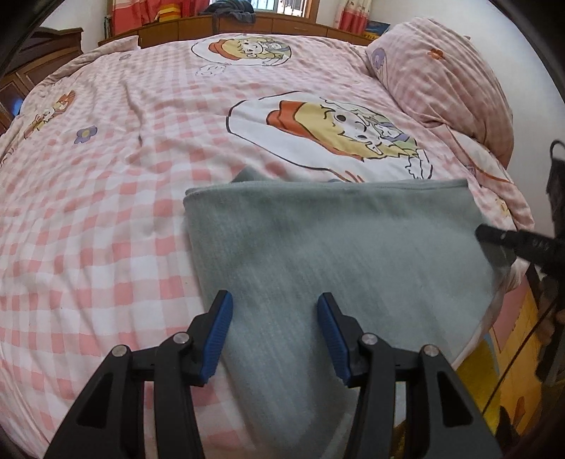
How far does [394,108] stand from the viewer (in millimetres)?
386

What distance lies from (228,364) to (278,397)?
32 millimetres

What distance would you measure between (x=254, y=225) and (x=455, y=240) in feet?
0.64

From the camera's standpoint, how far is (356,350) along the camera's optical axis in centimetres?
7.2

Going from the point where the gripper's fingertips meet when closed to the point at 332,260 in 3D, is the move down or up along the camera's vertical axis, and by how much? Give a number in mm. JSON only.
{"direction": "up", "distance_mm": 23}

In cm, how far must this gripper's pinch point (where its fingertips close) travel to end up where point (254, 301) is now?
1.6

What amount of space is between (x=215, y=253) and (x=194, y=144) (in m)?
0.15

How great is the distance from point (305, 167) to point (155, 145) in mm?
173

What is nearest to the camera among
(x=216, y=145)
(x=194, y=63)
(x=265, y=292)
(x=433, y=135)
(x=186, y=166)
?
(x=265, y=292)

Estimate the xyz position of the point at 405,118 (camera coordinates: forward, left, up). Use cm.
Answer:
(36.1, -29.6, 27.6)

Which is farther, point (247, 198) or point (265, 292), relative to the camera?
point (247, 198)

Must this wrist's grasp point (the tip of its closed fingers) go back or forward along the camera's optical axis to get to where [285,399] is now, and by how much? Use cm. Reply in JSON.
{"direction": "back", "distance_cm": 4.0}

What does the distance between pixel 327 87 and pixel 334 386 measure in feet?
1.83

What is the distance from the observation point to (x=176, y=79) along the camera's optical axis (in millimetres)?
373

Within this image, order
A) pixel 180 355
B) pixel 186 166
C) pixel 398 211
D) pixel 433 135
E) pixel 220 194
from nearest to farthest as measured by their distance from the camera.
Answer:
1. pixel 180 355
2. pixel 220 194
3. pixel 398 211
4. pixel 186 166
5. pixel 433 135

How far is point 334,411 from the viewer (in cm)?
8.6

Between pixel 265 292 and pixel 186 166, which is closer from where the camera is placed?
pixel 265 292

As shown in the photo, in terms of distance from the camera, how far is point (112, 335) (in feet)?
0.32

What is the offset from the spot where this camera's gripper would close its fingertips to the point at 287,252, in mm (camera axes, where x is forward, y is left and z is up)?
(4, -9, 28)

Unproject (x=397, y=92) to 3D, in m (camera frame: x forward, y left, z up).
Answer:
(0.426, -0.349, 0.418)

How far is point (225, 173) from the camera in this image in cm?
19.0

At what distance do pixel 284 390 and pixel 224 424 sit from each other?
4.0 cm

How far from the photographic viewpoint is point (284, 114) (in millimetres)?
285

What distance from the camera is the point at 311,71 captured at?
0.50 meters

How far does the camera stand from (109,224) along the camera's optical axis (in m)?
0.14

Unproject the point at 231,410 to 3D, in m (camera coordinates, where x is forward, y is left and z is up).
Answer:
(0.090, 0.023, -0.092)

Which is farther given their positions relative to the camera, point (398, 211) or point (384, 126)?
point (384, 126)
